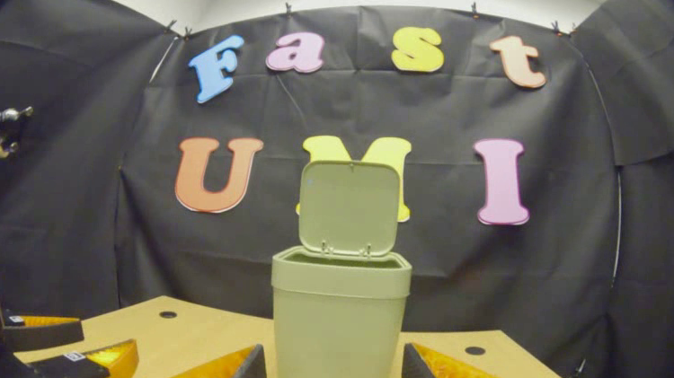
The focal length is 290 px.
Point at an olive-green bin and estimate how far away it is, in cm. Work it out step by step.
Pixel: (341, 276)
Opposite edges: (272, 284), (409, 284)
Span in pixels = 409 - 272 = 137 px
Real span ≈ 18.9 cm
Distance = focal length * real span / span in pixels = 290 * 18.9 / 137 = 40.0 cm
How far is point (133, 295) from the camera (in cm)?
89.5
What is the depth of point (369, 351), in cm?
38.5
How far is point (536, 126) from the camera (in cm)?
72.1
